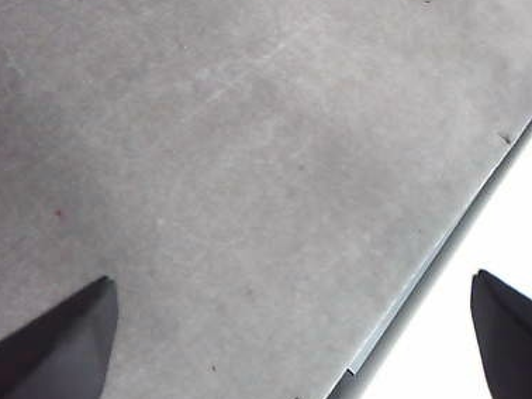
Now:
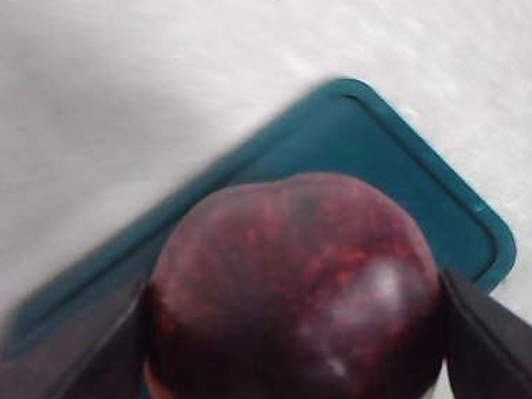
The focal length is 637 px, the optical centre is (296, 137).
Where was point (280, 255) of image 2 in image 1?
out of view
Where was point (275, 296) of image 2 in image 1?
out of view
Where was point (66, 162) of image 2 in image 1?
out of view
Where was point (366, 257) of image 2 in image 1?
out of view
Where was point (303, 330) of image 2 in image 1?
out of view
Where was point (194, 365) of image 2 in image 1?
out of view
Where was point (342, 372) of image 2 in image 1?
out of view
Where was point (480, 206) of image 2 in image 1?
out of view
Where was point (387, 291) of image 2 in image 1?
out of view
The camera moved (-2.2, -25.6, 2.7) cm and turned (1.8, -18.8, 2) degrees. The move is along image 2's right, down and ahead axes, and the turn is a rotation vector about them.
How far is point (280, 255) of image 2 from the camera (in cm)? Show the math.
Same point in image 1: out of view, so can't triangulate
Depth by eye: about 11.1 cm
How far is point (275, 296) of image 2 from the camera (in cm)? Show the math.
Same point in image 1: out of view, so can't triangulate
Depth by eye: about 10.8 cm
